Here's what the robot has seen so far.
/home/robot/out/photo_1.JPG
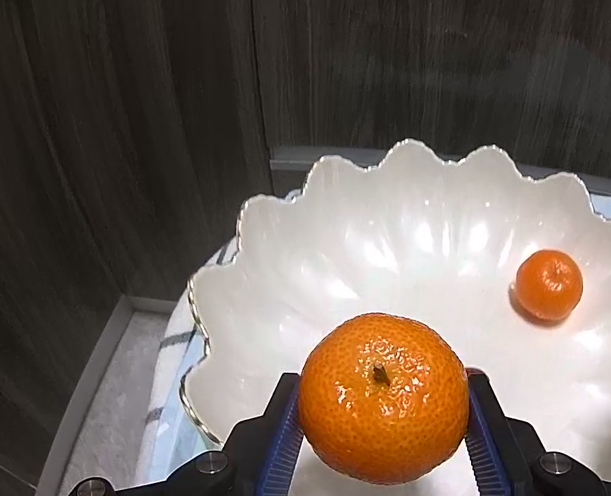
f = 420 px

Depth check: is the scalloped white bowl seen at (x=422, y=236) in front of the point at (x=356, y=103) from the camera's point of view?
yes

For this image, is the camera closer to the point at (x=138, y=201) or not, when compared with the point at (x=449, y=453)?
no

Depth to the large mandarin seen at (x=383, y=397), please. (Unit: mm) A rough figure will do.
90 millimeters

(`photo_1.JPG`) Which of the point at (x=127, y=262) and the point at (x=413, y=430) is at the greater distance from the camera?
the point at (x=127, y=262)

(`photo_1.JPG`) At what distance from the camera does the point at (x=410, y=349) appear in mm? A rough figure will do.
97 millimeters

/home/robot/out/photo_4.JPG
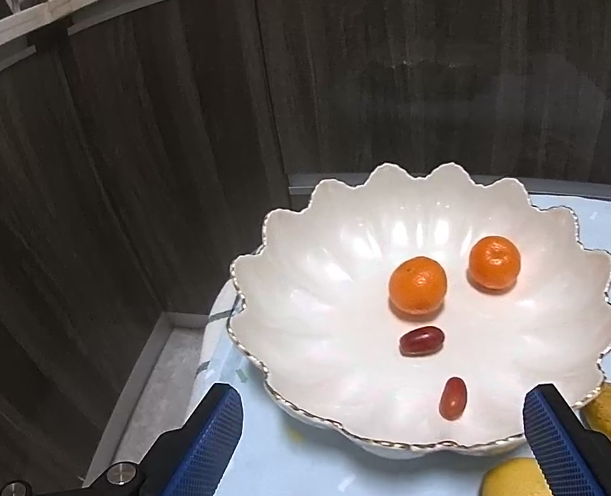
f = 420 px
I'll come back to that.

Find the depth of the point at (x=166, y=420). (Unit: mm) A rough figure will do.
837 millimeters

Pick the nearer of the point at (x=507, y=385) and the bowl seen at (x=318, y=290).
the point at (x=507, y=385)

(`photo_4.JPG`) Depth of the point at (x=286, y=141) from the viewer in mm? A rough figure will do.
616 millimeters

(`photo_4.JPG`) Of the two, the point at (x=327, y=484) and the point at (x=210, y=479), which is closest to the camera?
the point at (x=210, y=479)

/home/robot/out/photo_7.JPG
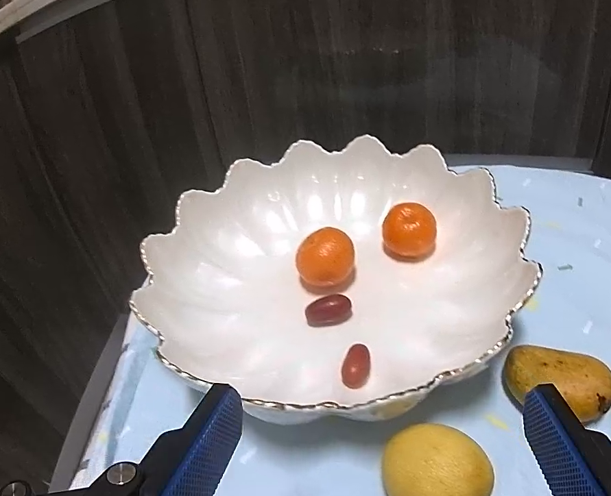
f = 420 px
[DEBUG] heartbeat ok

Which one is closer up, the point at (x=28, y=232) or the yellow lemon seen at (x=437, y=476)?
the yellow lemon seen at (x=437, y=476)

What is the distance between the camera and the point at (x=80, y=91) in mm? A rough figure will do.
592 millimeters

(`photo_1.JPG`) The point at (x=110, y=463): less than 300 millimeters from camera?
no

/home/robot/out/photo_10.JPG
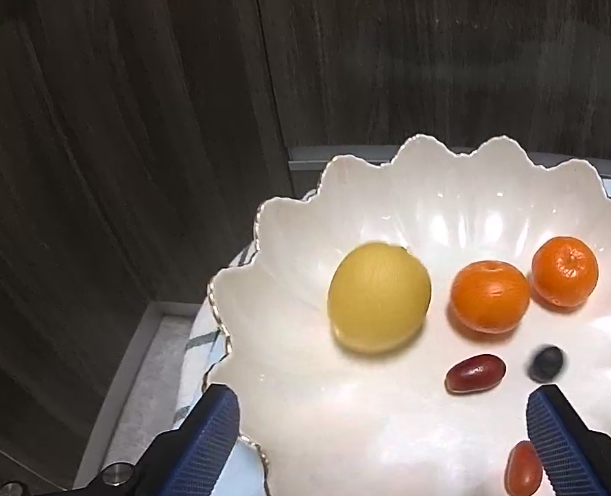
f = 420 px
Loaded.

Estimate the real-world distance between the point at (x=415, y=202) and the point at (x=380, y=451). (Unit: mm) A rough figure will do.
169 millimeters

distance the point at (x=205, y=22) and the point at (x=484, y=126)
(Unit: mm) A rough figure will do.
357 millimeters

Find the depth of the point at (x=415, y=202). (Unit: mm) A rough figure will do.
286 millimeters

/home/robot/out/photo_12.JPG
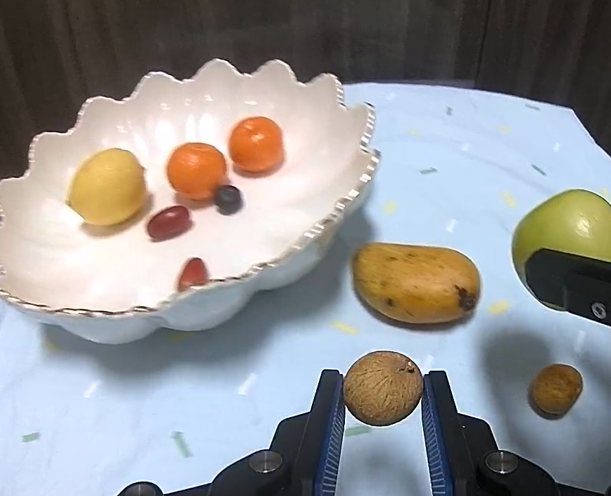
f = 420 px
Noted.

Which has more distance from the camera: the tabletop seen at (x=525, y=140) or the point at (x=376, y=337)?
the tabletop seen at (x=525, y=140)

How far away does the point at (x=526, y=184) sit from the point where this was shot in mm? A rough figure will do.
308 millimeters

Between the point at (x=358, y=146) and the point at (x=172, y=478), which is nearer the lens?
the point at (x=172, y=478)

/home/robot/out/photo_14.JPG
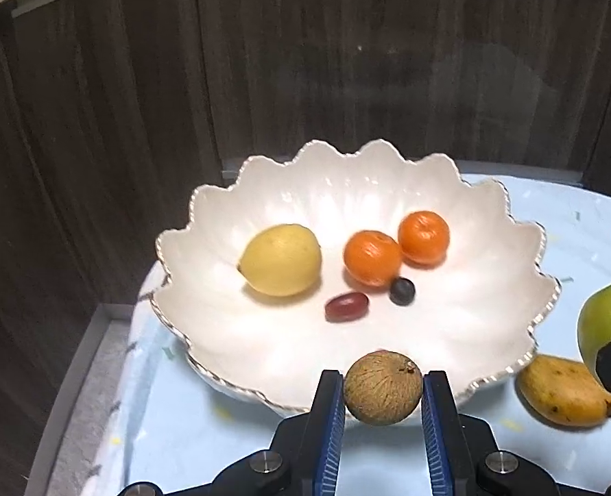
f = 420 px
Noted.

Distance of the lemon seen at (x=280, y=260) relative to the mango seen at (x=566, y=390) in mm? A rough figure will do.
214 millimeters

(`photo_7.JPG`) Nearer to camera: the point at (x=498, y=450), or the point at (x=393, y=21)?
the point at (x=498, y=450)

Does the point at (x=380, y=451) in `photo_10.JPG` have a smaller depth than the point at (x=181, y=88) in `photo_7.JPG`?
yes

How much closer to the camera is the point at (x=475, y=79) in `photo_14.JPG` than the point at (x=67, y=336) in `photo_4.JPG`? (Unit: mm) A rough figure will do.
155 millimeters

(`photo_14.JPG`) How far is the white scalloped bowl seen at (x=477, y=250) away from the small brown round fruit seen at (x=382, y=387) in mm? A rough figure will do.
262 millimeters

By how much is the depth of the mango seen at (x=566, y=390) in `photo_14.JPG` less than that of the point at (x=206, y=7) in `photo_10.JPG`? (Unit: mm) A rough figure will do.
213 millimeters

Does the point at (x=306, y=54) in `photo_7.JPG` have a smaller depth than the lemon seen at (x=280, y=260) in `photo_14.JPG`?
no

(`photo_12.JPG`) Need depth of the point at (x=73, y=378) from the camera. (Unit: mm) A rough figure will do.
220 millimeters

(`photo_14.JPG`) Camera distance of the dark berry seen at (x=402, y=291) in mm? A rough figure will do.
311 millimeters

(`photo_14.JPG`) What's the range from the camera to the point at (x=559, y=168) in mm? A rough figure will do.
566 millimeters

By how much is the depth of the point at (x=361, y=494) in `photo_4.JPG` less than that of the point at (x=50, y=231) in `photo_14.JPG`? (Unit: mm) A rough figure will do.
507 millimeters

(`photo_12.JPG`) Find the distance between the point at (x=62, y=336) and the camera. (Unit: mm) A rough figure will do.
241 millimeters

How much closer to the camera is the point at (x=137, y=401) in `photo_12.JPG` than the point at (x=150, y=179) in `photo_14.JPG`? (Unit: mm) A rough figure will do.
468 millimeters

